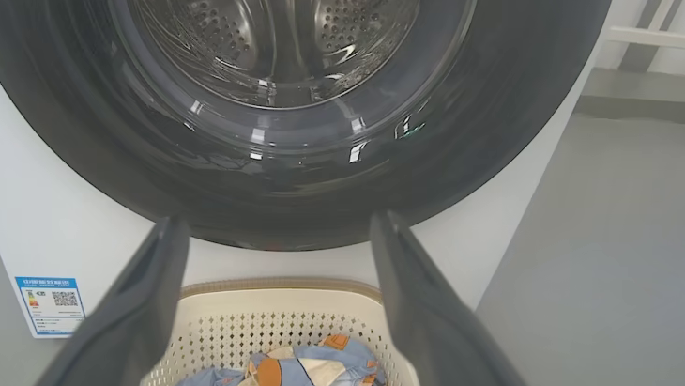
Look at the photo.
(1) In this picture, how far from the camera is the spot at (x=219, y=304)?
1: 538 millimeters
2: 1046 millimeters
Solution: 1: 538 millimeters
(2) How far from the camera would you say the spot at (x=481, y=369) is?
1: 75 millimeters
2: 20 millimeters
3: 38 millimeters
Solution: 1: 75 millimeters
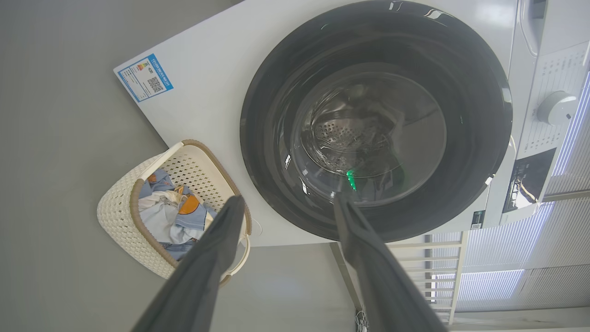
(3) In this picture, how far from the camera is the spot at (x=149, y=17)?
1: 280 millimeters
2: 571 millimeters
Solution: 2: 571 millimeters
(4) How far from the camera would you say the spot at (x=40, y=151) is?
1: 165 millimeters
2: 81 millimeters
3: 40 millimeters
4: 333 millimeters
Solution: 4: 333 millimeters
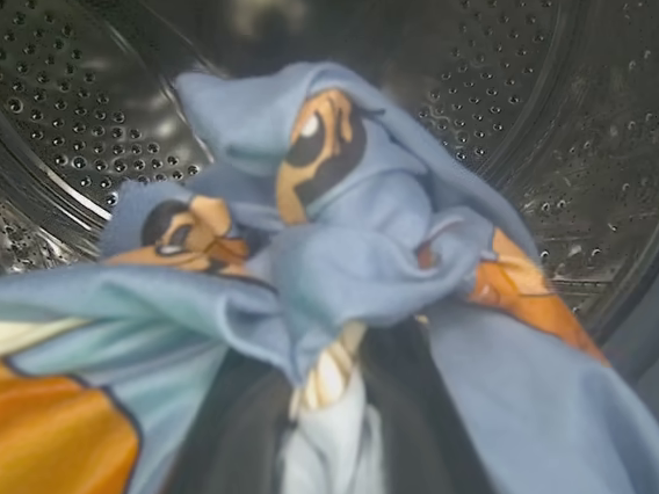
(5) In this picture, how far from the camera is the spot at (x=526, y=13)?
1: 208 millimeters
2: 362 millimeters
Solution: 2: 362 millimeters
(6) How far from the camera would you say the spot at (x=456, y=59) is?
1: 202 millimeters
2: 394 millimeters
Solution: 2: 394 millimeters
